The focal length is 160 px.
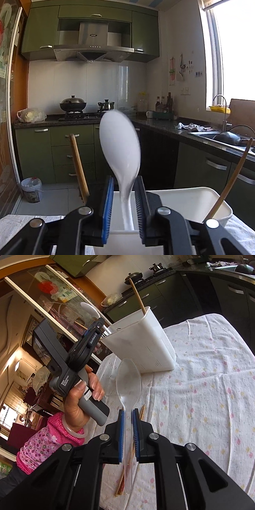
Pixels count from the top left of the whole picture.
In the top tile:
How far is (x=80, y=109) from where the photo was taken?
5.944ft

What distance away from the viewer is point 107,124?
0.132 m

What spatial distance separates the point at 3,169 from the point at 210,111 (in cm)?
199.2

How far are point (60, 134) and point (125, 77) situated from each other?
4.216 ft

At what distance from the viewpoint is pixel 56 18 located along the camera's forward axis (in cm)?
146.9

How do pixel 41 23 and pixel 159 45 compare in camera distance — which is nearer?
pixel 41 23

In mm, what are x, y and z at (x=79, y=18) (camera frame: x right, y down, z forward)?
(-572, -1385, 1564)

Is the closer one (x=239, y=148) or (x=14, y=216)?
(x=14, y=216)

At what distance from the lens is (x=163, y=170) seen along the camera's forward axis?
114.0cm

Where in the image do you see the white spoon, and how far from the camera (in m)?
(120, 148), 0.126 m

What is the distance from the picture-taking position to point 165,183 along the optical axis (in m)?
1.103

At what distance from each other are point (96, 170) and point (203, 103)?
1377mm

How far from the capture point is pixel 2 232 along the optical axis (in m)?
0.204

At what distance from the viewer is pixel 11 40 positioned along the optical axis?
1.109m

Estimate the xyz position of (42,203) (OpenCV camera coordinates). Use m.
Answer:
(-0.892, 0.774, 1.338)

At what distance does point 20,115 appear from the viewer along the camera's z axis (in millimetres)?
1455

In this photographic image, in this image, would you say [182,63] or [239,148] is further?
[182,63]

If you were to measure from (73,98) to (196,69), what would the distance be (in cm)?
140.0
